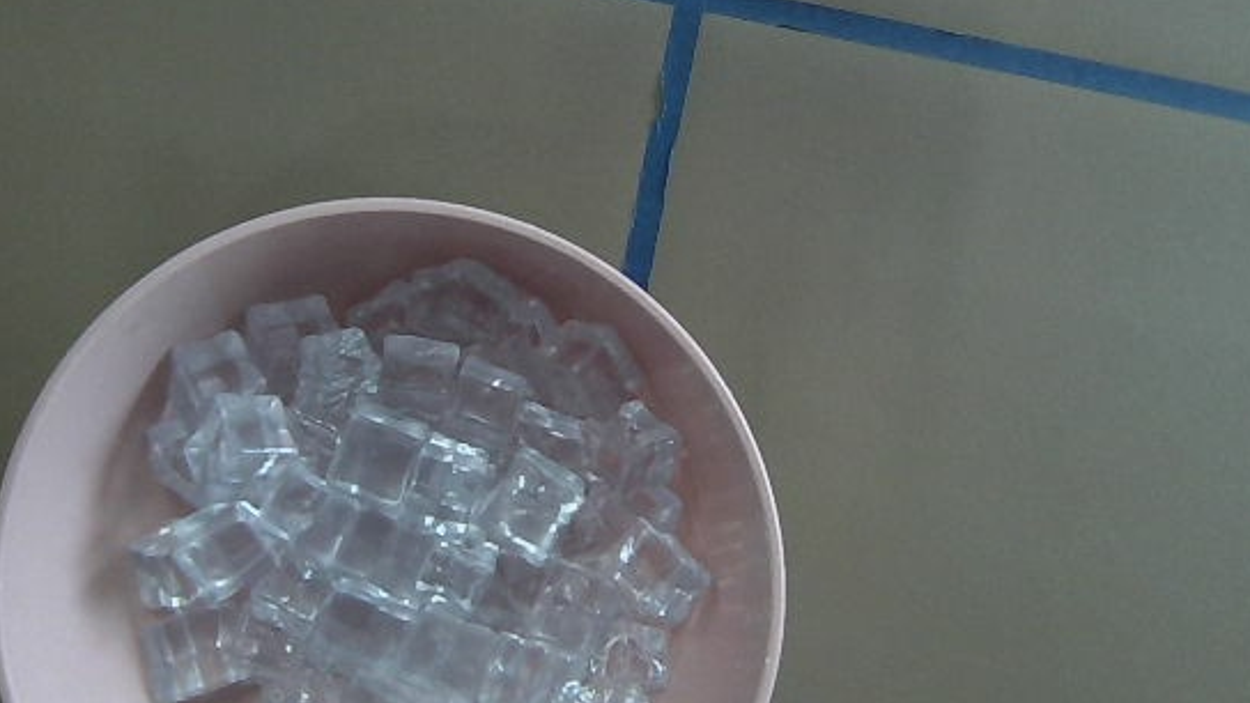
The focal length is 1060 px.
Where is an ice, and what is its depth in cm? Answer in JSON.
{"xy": [279, 327], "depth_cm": 31.4}
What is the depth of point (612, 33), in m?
0.367
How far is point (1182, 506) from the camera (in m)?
0.373
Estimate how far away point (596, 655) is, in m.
0.320
